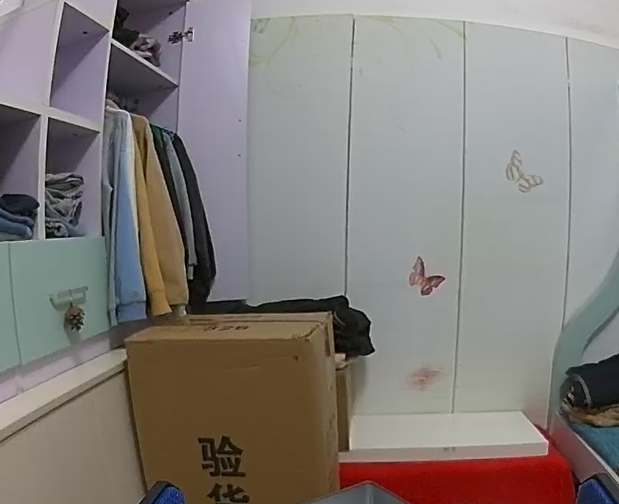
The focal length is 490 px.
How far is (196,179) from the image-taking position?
160.4cm

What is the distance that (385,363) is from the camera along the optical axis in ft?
5.51

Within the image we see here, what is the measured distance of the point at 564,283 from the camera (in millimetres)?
1587

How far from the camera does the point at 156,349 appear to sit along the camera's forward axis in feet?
3.34

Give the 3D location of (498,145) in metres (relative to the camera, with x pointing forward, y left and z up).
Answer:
(1.616, -0.650, 0.401)

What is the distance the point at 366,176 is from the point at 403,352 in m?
0.63

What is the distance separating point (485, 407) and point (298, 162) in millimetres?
1114

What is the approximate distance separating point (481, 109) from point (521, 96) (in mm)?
164

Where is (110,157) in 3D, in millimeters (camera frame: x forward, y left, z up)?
(1208, 529, 269)

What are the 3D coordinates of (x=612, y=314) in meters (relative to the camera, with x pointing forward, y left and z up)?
(1.536, -1.110, -0.190)

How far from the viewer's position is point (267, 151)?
1.71 meters

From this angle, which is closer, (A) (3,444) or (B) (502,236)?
(A) (3,444)

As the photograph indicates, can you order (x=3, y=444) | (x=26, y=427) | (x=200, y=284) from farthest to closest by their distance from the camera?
(x=200, y=284) → (x=26, y=427) → (x=3, y=444)

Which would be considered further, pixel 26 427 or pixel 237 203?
pixel 237 203

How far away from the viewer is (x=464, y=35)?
64.04 inches

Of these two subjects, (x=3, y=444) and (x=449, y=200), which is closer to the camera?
(x=3, y=444)

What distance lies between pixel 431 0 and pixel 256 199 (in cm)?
100.0

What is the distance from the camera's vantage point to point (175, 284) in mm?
1292

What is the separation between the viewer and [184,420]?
3.330ft

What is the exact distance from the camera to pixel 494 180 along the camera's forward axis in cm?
162.1

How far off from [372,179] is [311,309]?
0.53 metres

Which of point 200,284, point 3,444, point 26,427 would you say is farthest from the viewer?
point 200,284

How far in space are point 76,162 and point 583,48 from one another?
5.807 ft
